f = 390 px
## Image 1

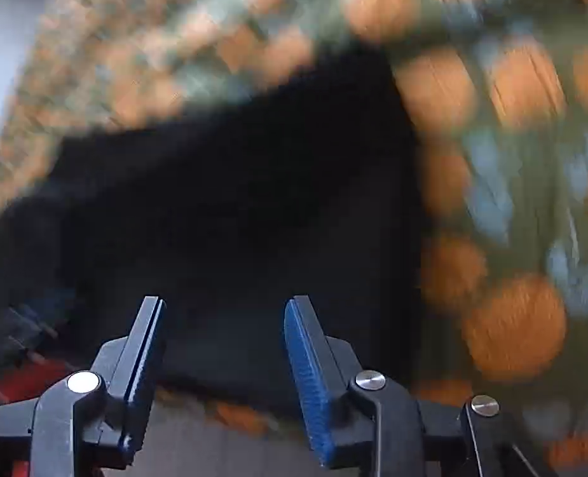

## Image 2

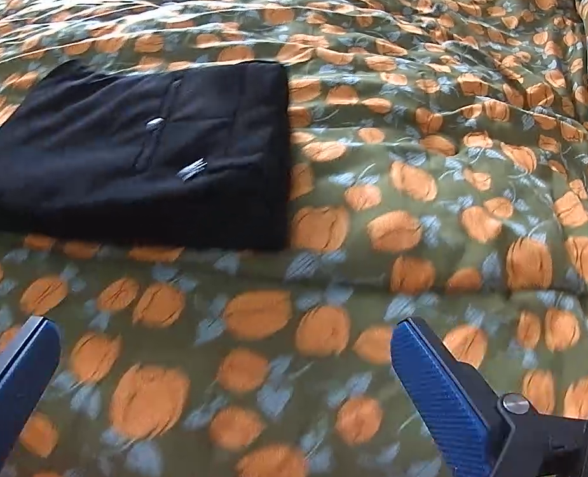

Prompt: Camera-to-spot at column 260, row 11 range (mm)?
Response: Roughly 542 mm

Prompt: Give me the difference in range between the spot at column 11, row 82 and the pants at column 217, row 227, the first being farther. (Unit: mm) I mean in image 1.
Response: Roughly 1624 mm

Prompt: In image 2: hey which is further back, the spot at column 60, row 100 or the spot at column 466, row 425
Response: The spot at column 60, row 100

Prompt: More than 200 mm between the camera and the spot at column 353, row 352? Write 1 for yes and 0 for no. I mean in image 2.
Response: 1

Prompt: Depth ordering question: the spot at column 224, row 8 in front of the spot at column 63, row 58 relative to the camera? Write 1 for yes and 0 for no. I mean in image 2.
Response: 0

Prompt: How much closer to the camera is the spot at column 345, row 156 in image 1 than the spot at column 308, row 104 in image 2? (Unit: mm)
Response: 246 mm

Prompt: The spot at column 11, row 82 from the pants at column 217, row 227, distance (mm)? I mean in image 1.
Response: Roughly 2539 mm

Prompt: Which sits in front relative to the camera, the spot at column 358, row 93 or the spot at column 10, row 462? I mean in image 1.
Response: The spot at column 10, row 462

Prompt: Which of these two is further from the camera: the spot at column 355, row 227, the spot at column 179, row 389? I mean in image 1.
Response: The spot at column 179, row 389

